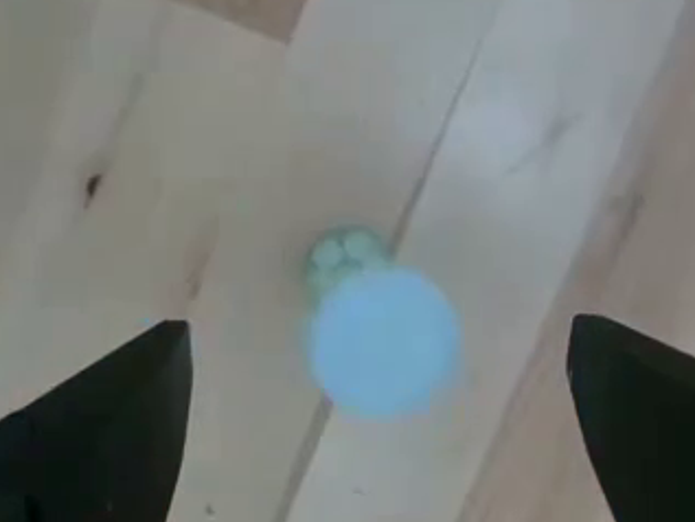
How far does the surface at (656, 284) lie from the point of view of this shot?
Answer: 198mm
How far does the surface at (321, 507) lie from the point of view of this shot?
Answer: 195mm
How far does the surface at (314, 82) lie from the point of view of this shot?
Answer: 177mm
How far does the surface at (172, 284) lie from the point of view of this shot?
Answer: 180mm
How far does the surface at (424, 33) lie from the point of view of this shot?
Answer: 178mm
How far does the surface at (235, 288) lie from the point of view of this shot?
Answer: 183mm
